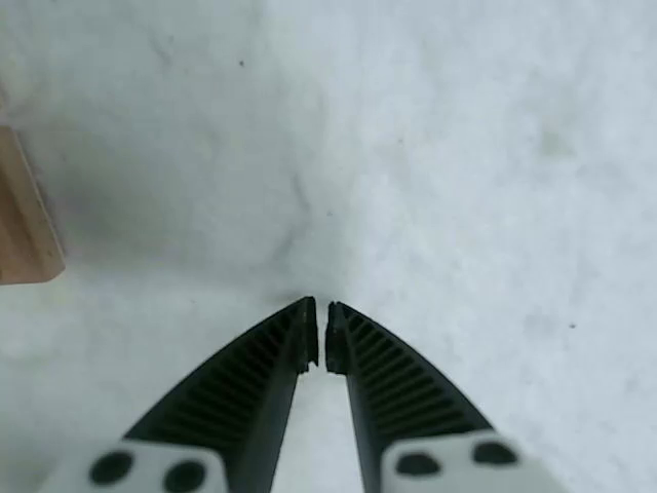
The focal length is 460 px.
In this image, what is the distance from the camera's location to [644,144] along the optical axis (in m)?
0.11

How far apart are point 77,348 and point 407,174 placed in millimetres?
113

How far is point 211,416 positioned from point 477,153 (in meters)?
0.08

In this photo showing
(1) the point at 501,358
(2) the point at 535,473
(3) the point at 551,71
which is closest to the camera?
(2) the point at 535,473

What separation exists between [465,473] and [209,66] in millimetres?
94

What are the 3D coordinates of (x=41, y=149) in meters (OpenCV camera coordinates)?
(-0.070, -0.022, 0.116)

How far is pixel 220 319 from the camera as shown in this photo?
0.449 feet

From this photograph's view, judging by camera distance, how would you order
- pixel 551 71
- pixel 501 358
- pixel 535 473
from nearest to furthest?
1. pixel 535 473
2. pixel 551 71
3. pixel 501 358

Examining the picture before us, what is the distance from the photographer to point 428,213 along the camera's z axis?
0.12 meters

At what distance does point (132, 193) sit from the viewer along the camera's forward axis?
0.12 metres

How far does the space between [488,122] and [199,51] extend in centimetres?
6.6

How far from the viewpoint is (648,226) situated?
0.12 metres

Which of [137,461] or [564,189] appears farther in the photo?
[564,189]

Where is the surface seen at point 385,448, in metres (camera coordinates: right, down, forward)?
(0.011, 0.036, 0.080)

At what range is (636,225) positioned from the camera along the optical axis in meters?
0.12

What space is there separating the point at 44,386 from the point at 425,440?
0.13m

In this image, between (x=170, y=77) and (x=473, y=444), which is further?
(x=170, y=77)

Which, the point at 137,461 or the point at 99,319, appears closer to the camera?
the point at 137,461

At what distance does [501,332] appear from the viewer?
5.21 inches

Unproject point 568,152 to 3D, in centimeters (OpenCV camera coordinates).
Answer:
(5.7, -2.0, 10.8)

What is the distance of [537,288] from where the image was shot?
12.5 centimetres

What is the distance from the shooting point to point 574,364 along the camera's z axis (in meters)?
0.14
